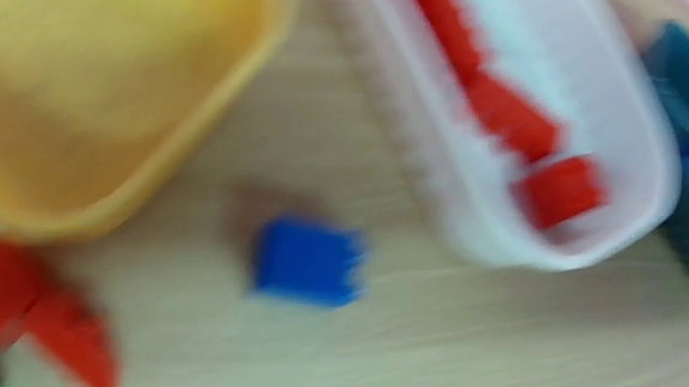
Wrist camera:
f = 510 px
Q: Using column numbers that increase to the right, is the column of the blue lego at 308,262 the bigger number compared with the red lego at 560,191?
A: no
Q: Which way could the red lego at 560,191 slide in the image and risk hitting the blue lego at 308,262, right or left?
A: left
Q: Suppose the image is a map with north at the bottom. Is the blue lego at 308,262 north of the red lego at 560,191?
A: yes
